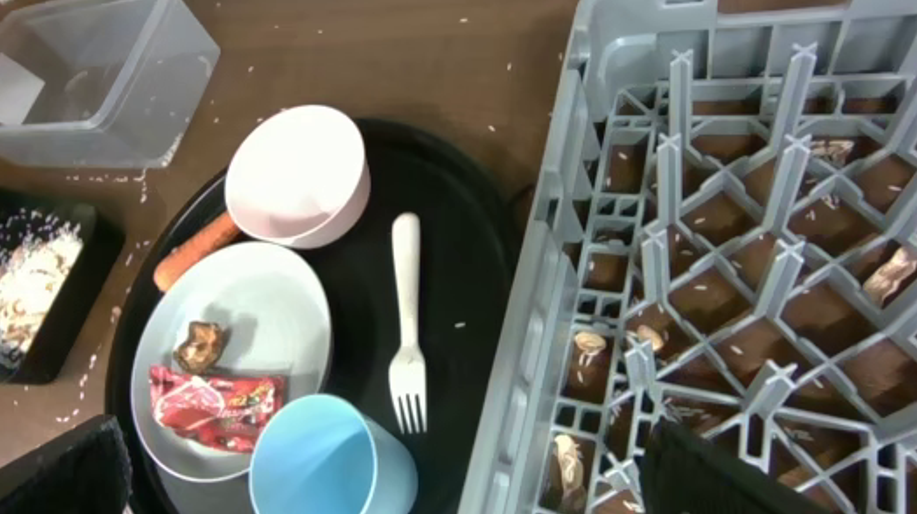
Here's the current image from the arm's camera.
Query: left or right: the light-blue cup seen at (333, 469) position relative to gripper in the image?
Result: left
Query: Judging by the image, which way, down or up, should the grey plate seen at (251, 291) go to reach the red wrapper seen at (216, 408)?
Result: down
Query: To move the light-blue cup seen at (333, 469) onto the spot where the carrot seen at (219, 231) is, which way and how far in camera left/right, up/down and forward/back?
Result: 4.3 in to the left, 6.0 in up and 5.4 in forward
